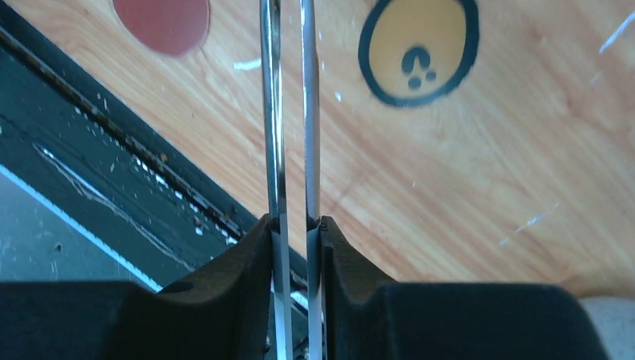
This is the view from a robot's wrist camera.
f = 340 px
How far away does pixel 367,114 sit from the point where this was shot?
approx. 10.7 inches

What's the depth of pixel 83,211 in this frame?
approx. 14.1 inches

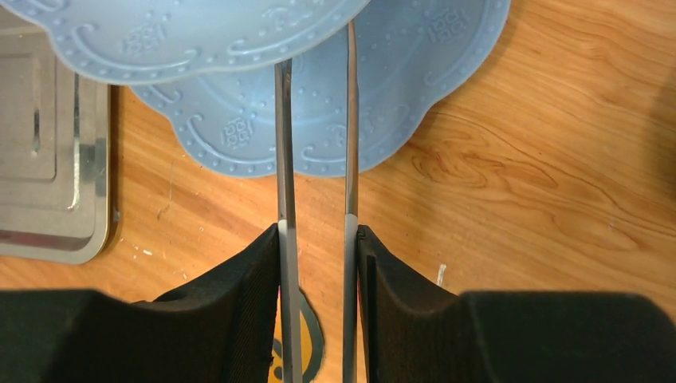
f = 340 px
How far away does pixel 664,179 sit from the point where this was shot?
approx. 7.1 inches

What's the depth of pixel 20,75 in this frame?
approx. 11.7 inches

